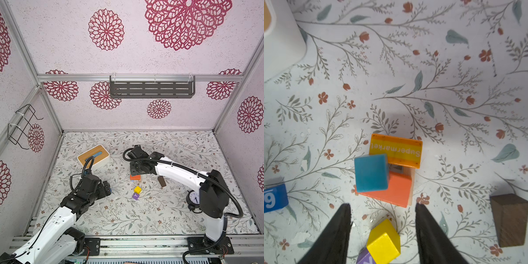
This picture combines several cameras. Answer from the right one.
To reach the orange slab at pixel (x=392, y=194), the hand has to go right.
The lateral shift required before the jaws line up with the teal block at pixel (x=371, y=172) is 9 mm to the left.
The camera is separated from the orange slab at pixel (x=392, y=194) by 161 mm.
